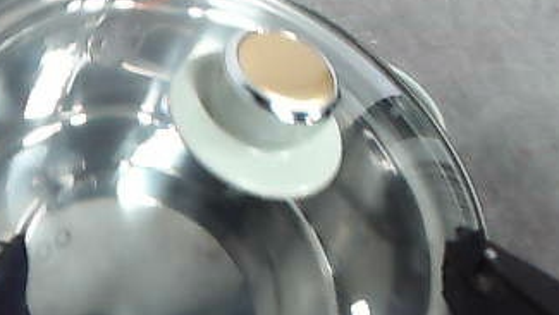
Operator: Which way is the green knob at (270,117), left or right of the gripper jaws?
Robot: right
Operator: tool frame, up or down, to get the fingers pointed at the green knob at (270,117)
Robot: down
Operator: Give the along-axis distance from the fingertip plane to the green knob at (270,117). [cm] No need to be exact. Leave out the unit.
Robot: 13
